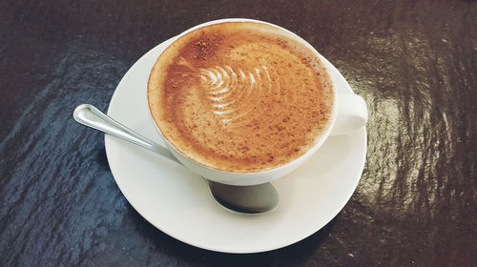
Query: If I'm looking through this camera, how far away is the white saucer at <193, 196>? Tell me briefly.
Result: About 366 mm.
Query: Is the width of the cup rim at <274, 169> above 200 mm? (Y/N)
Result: N
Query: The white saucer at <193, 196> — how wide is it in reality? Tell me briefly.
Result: Close to 135 mm.
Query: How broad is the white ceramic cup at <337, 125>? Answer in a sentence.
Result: I'd say 107 mm.
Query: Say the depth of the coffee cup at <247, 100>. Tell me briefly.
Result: About 373 mm from the camera.
